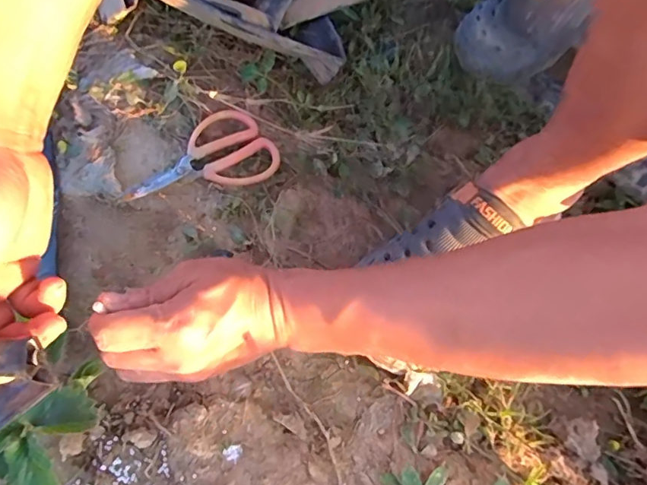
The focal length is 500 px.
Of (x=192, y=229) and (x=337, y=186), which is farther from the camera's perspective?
(x=337, y=186)

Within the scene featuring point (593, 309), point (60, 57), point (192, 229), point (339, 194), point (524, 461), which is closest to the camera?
point (593, 309)

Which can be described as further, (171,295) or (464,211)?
(464,211)

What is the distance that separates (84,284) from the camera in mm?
425

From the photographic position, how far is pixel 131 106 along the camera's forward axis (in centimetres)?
53.1

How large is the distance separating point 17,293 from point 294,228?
264mm

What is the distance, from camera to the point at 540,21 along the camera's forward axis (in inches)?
24.00

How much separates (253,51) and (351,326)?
17.24 inches

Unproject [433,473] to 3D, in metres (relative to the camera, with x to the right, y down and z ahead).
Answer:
(0.080, 0.171, 0.368)

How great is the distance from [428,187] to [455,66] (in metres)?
0.186

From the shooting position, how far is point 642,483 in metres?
0.429

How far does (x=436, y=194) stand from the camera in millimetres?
564

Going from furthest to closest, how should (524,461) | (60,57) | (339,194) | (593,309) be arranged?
(339,194)
(524,461)
(60,57)
(593,309)

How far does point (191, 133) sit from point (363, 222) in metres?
0.202

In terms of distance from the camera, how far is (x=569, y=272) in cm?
23.1

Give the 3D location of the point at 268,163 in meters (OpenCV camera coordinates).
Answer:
(-0.059, -0.082, 0.529)

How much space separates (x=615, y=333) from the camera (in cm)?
21.2

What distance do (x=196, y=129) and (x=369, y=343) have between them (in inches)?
12.78

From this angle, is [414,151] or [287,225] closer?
[287,225]

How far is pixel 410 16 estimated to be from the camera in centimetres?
71.1

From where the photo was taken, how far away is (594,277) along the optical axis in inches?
8.78

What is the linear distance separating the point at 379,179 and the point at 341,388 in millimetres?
248

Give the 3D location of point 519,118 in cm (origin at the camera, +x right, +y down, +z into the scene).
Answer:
(22.9, -14.5, 62.3)
